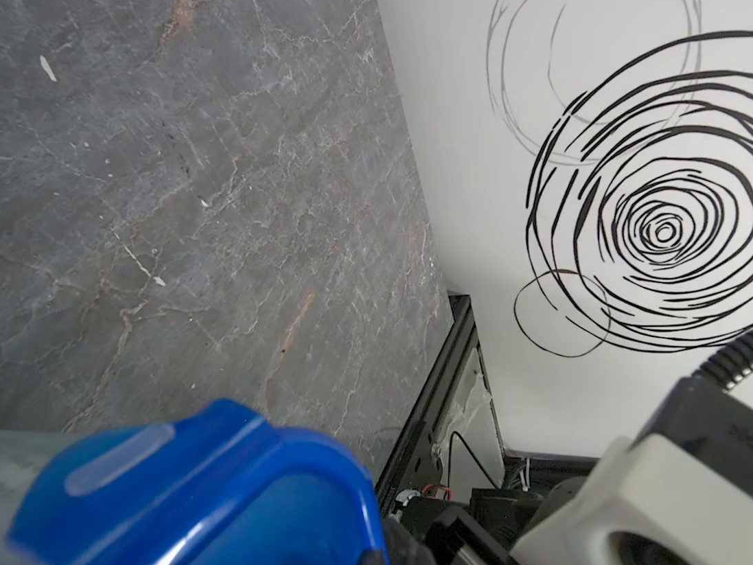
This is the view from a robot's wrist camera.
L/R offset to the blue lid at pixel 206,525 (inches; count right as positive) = -1.0
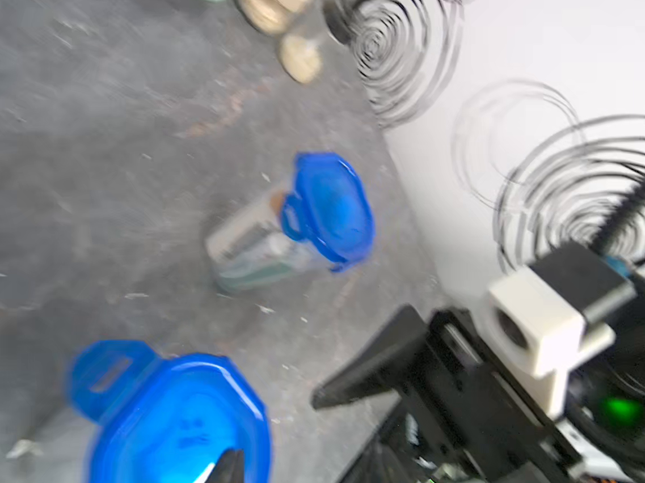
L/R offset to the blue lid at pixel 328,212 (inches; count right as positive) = 0.7
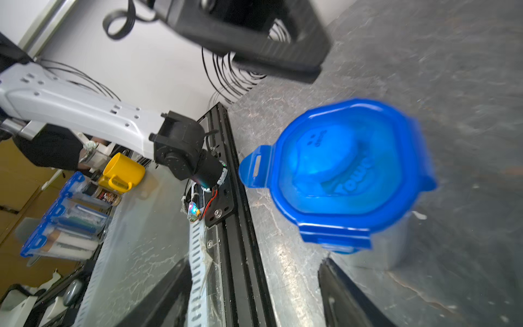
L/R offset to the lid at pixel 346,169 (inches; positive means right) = 1.9
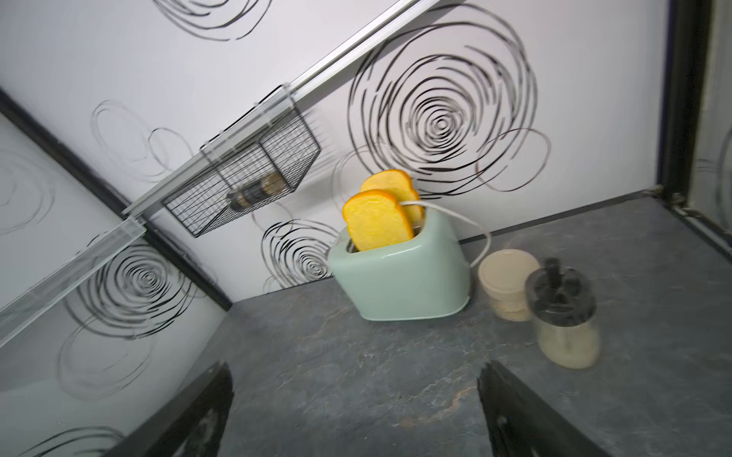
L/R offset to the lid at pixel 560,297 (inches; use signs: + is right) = 8.4
